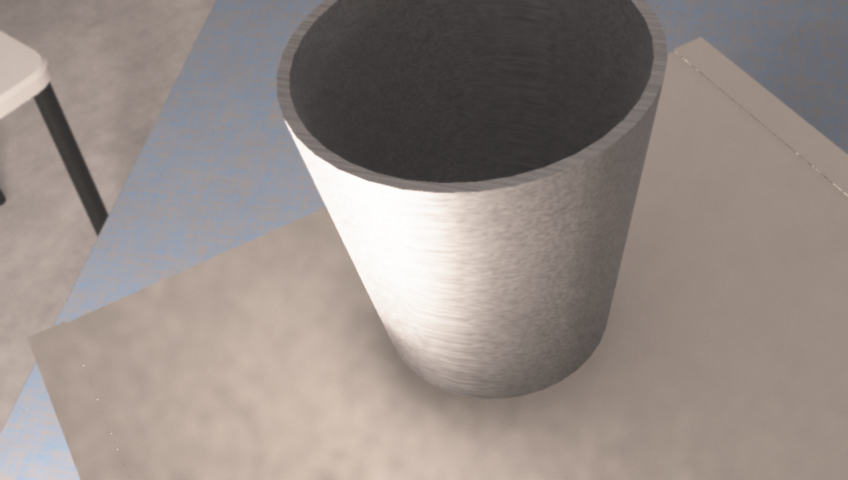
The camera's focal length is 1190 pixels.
The photo places the spot at x=308, y=26 at a depth of two hundred eighty-nine millimetres.
The cup seen at x=477, y=114 lies at roughly three hundred thirty-two millimetres from the camera.
Seen from the camera, the spot at x=785, y=322 lies at a depth of three hundred twenty-four millimetres.
With the spot at x=438, y=165 set to zero depth, the spot at x=190, y=253 sits at six hundred forty millimetres.
In camera coordinates, the spot at x=470, y=465 has a depth of three hundred five millimetres.
The estimated distance from the spot at x=735, y=428 to the spot at x=190, y=253 is seven hundred thirty millimetres.
The estimated depth of the spot at x=74, y=313 from the camera is nine hundred forty-eight millimetres.
Seen from the camera, the spot at x=735, y=428 lies at a depth of three hundred three millimetres.
